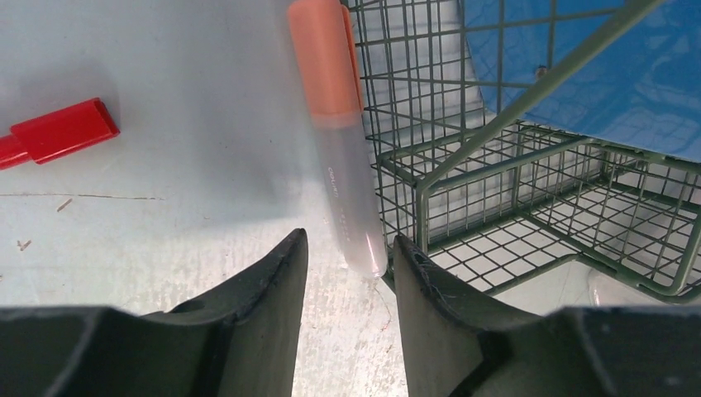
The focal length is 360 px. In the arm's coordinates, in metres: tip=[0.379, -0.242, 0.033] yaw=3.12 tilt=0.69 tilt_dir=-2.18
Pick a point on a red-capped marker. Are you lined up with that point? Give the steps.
Red-capped marker: pixel (52, 136)
Spot straight below the gripper: (337, 231)
Offset right in the image ≈ -0.093 m
Offset up in the image ≈ 0.049 m
Image right, in the arm's axes = (cos(yaw), sin(yaw)) = (cos(3.12), sin(3.12)) = (-1.000, 0.022)
Image up, in the arm's axes = (-sin(yaw), cos(yaw)) = (-0.022, -1.000)
Move = offset right × image right + offset up × image up = -0.093 × (-1.000, 0.022) + 0.049 × (-0.022, -1.000) = (0.092, -0.051) m
New position = tip + move = (0.379, -0.242) + (0.092, -0.051) = (0.471, -0.293) m
Length of the move = √(0.092² + (-0.051)²) = 0.105 m
Lined up (within 0.02 m)? 0.105 ≥ 0.02, so no
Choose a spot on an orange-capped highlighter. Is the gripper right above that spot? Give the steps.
Orange-capped highlighter: pixel (320, 18)
Spot straight below the gripper: (337, 231)
Offset right in the image ≈ -0.009 m
Offset up in the image ≈ 0.085 m
Image right, in the arm's axes = (cos(yaw), sin(yaw)) = (cos(3.12), sin(3.12)) = (-1.000, 0.022)
Image up, in the arm's axes = (-sin(yaw), cos(yaw)) = (-0.022, -1.000)
Move = offset right × image right + offset up × image up = -0.009 × (-1.000, 0.022) + 0.085 × (-0.022, -1.000) = (0.007, -0.085) m
New position = tip + move = (0.379, -0.242) + (0.007, -0.085) = (0.386, -0.327) m
Length of the move = √(0.007² + (-0.085)²) = 0.085 m
Lined up (within 0.02 m)? 0.085 ≥ 0.02, so no
